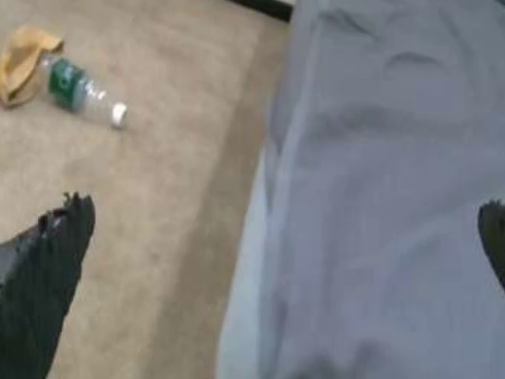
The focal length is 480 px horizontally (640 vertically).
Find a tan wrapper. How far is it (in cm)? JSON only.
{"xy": [29, 40], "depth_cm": 95.4}
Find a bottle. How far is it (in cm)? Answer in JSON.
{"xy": [75, 92], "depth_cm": 91.5}
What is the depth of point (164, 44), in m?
1.29
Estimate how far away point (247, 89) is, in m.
1.22
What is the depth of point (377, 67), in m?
0.52
